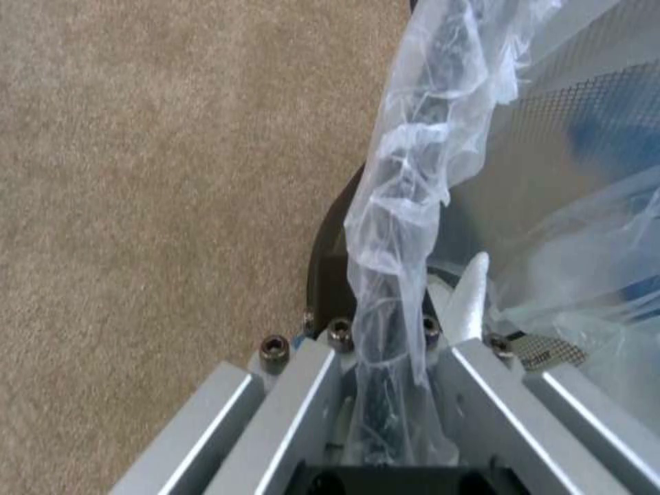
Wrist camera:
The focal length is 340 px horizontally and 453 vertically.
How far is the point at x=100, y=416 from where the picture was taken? 332 millimetres from the camera.
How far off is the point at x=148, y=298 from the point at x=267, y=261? Roughly 131 millimetres.
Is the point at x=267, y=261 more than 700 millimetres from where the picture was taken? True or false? false
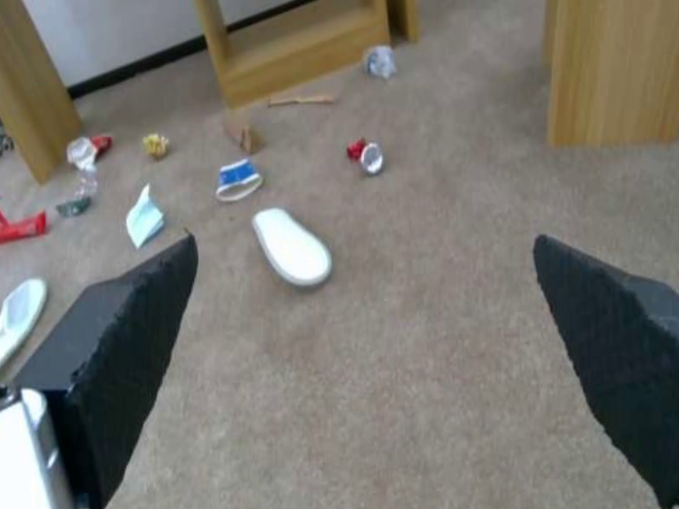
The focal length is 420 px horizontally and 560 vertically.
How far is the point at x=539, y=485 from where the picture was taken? 518 millimetres from the camera.
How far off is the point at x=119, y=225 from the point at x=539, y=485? Roughly 1082 millimetres.
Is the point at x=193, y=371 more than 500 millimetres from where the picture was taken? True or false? true
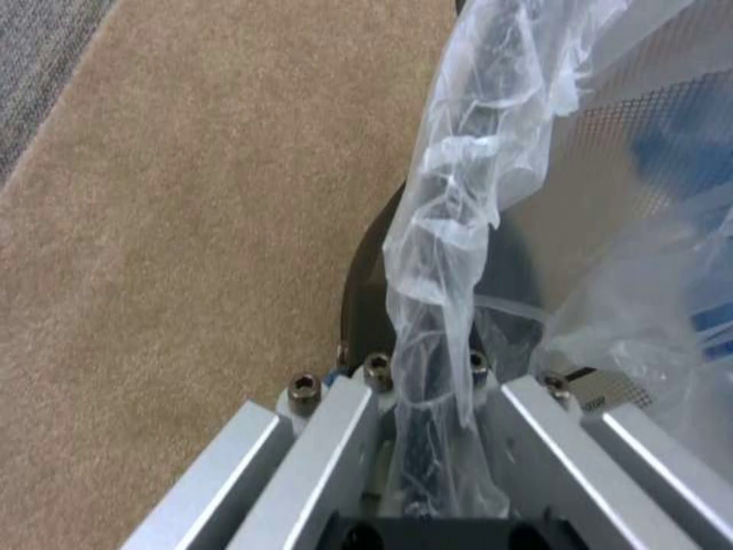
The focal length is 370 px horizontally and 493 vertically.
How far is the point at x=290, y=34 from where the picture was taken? 488 millimetres from the camera.
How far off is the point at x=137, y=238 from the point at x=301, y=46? Roughly 271 millimetres.
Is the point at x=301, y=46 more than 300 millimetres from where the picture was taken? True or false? true
